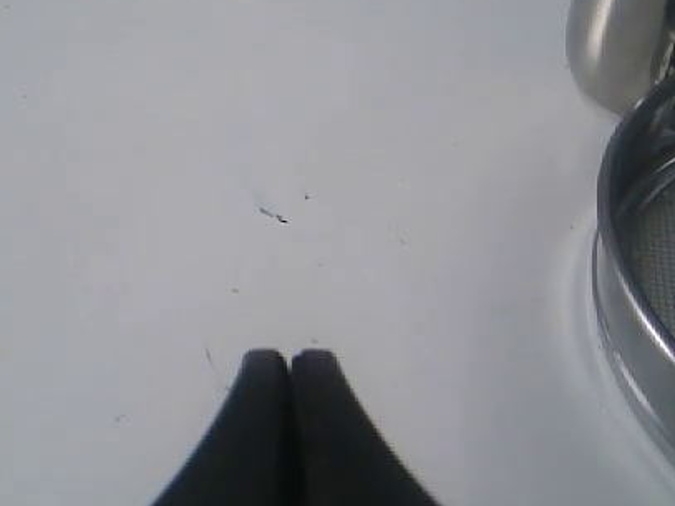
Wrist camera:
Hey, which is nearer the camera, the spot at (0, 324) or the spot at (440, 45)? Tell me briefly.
Pretty sure it's the spot at (0, 324).

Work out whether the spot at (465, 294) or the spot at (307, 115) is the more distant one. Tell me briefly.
It's the spot at (307, 115).

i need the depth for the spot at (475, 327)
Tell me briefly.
The camera is 29 cm from the spot at (475, 327).

